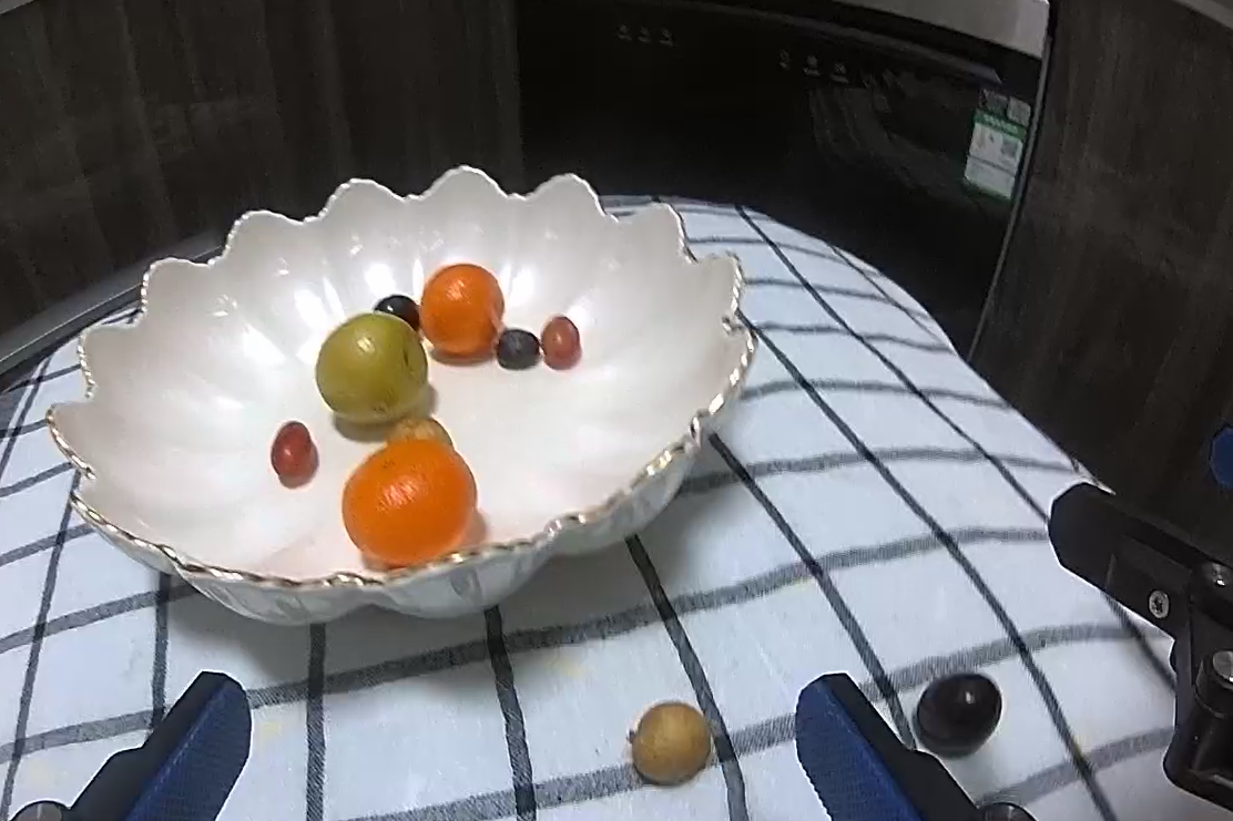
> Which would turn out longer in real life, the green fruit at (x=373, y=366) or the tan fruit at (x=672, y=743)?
The green fruit
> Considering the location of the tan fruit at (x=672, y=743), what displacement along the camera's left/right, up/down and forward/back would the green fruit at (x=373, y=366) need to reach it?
10.2 cm to the right, 12.0 cm down, 9.6 cm back
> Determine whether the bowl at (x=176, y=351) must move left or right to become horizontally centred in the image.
Right
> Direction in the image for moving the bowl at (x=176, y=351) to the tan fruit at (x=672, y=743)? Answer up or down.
Down
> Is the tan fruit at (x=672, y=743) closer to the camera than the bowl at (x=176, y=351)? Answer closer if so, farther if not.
Closer
